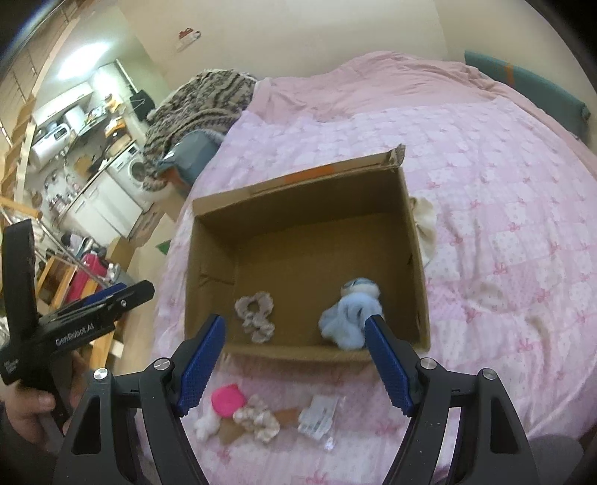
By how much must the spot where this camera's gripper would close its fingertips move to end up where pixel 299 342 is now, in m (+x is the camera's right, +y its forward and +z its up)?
(0.002, 0.166, -0.076)

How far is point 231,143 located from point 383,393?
77.0 centimetres

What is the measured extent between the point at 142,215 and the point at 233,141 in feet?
8.056

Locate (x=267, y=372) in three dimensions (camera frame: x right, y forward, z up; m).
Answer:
(-0.039, 0.283, -0.154)

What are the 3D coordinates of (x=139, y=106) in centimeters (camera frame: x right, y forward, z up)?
(-213.5, 204.6, 207.1)

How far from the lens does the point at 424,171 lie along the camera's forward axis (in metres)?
0.398

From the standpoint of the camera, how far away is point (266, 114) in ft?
2.700

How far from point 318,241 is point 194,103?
2.870 feet

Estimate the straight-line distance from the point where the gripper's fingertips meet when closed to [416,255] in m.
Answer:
0.126

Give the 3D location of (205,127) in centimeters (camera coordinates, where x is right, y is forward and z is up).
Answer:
(-30.8, 63.6, 44.3)

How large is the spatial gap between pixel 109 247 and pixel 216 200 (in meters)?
2.206

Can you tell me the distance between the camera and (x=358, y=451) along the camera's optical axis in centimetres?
17.6

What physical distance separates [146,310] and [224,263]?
1.304 meters

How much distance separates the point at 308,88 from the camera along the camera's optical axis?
1.061 meters

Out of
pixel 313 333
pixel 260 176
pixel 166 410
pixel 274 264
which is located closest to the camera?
pixel 166 410

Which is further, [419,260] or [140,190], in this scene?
[140,190]

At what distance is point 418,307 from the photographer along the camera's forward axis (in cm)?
20.2

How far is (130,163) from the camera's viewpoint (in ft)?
7.103

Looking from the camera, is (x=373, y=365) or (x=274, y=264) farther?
(x=274, y=264)

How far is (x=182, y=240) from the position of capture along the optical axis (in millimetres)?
482

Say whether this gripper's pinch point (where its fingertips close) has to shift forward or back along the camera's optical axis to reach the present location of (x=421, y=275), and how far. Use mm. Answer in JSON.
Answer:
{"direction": "forward", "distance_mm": 45}

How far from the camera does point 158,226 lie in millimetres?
1968

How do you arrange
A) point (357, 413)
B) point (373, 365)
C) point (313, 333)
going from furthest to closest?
point (313, 333) > point (373, 365) > point (357, 413)

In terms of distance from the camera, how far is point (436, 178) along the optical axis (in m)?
0.374

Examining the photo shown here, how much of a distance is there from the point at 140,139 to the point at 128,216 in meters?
1.123

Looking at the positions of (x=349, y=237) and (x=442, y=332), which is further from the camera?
(x=349, y=237)

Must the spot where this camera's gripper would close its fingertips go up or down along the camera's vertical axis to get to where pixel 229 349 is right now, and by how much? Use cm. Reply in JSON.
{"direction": "down", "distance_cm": 6.7}
